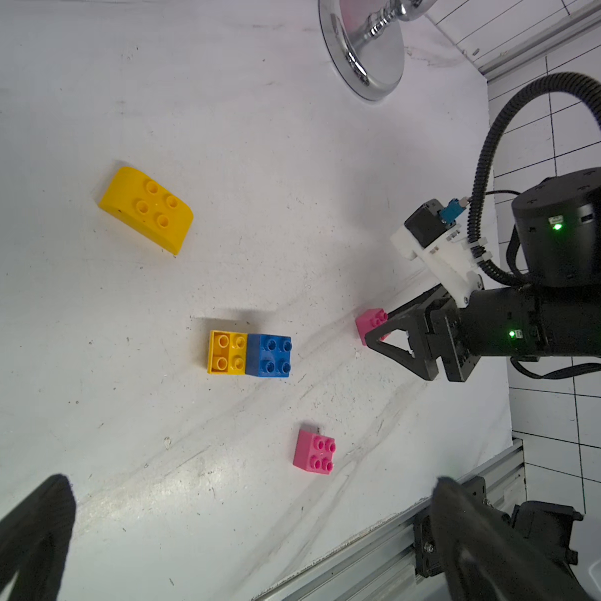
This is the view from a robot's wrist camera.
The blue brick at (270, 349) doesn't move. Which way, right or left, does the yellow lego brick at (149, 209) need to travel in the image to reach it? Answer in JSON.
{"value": "right"}

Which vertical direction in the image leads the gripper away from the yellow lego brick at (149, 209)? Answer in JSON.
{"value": "down"}

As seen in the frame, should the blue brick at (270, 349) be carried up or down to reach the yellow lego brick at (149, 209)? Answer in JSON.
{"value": "up"}

